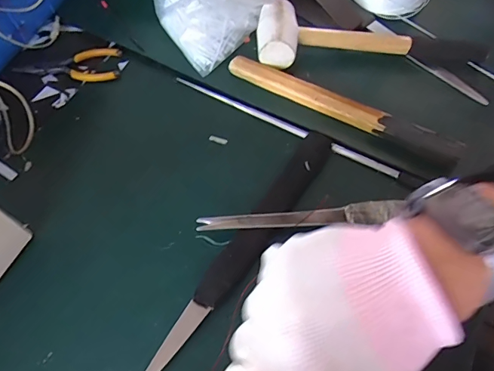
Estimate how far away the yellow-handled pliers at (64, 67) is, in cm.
48.1
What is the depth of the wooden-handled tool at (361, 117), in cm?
44.2
